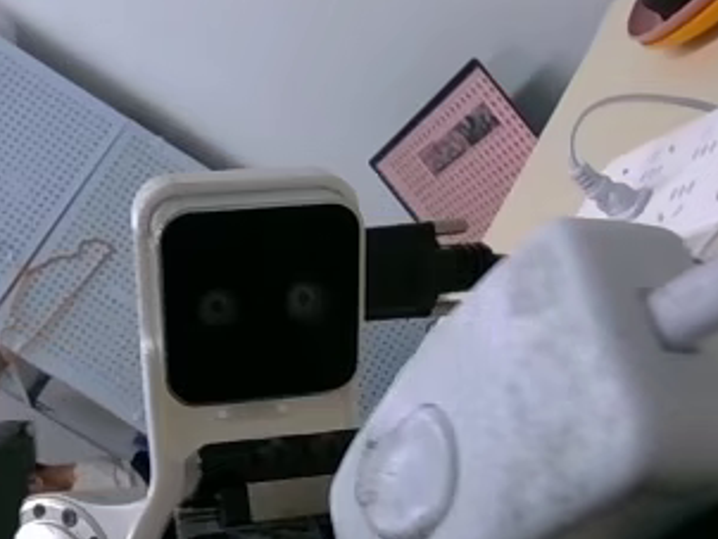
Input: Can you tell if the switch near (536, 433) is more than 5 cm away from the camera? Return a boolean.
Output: true
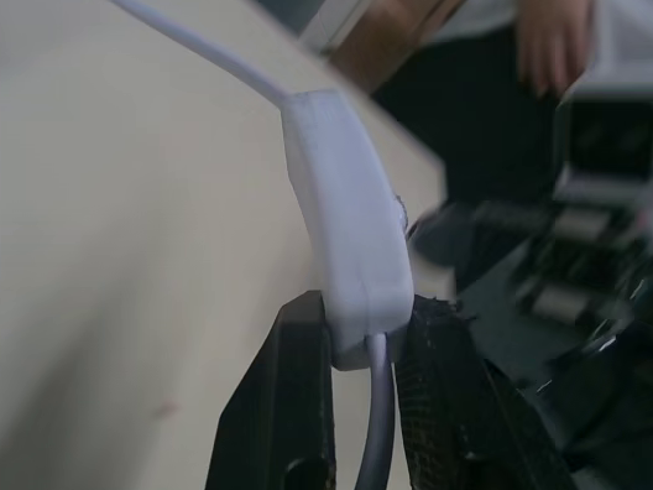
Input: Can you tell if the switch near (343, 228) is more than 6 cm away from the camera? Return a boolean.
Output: true
